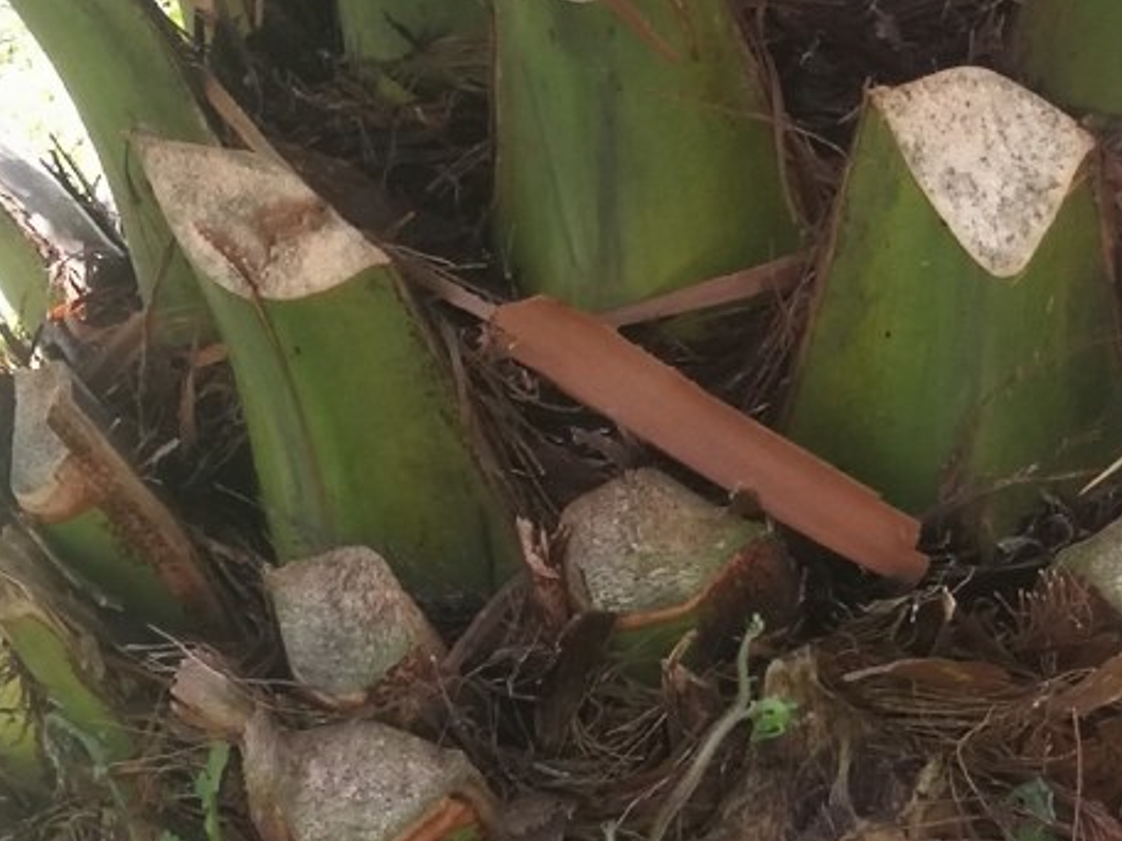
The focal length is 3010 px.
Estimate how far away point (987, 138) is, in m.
0.85
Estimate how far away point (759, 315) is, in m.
0.91
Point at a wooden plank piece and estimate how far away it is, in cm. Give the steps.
Pixel: (707, 436)
Endpoints: (503, 311), (926, 566)
Span in the image = √((926 − 503)² + (566 − 311)²) = 494 px
Actual span ≈ 14.7 cm
Depth = focal length × actual span ÷ span in the image = 3010 × 14.7 ÷ 494 = 89.6 cm
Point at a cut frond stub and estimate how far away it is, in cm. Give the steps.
Pixel: (963, 308)
Endpoints: (963, 539), (968, 65)
Span in the image = √((968 − 963)² + (539 − 65)²) = 474 px
Actual span ≈ 13.7 cm
Depth = focal length × actual span ÷ span in the image = 3010 × 13.7 ÷ 474 = 87.0 cm
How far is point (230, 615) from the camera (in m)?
0.95
